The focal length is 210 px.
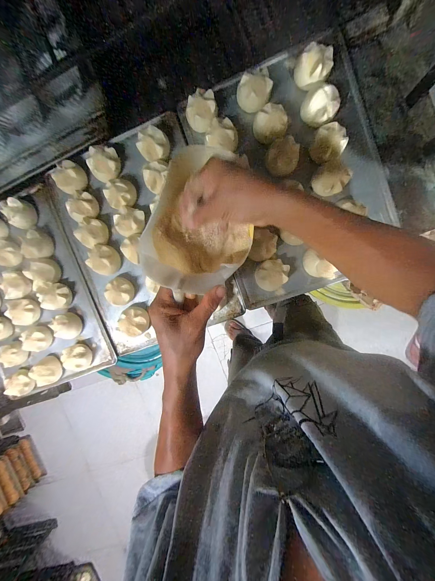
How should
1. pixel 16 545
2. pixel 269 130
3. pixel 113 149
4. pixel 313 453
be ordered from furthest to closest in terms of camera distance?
1. pixel 16 545
2. pixel 113 149
3. pixel 269 130
4. pixel 313 453

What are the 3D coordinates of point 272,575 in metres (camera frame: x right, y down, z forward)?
(0.037, 0.189, 0.142)

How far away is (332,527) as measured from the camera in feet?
0.47

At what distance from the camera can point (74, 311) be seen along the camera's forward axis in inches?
20.32

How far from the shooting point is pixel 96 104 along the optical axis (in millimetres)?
453

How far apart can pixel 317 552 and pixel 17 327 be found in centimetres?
71.3

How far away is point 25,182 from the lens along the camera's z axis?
0.50 m

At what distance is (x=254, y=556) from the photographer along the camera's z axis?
154 millimetres

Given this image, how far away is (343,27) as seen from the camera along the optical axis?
401mm

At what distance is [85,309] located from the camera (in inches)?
20.55

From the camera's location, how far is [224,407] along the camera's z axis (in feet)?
1.17

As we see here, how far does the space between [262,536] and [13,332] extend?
2.265 ft

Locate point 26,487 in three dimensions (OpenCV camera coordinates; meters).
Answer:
(-1.283, 1.317, 1.440)

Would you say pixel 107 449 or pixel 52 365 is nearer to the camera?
pixel 52 365

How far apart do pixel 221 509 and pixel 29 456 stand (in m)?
2.01

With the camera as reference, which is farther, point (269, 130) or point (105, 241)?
point (105, 241)

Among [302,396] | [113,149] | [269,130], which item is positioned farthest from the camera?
[113,149]

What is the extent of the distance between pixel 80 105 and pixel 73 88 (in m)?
0.03

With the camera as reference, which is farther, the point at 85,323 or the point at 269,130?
the point at 85,323

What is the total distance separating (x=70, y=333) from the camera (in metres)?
0.50

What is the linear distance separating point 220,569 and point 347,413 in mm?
162

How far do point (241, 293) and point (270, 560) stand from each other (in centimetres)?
36.9

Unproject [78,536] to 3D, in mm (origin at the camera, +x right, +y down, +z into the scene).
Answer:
(-1005, 1770, 1546)
